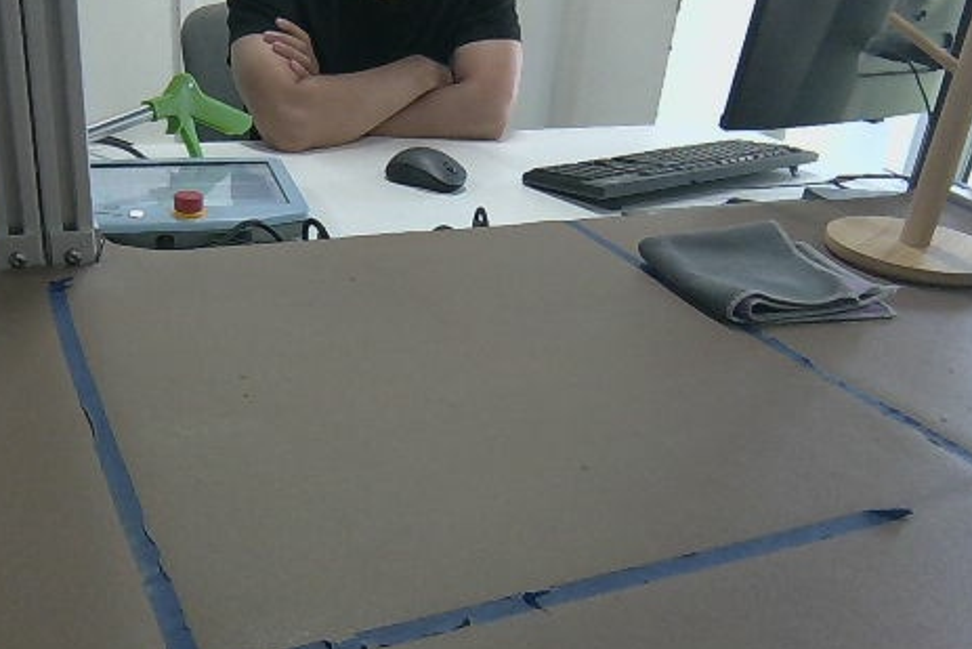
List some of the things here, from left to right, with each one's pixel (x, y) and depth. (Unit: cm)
black computer mouse: [429, 169], 120.1 cm
black keyboard: [611, 179], 118.8 cm
gray cloth: [754, 271], 65.9 cm

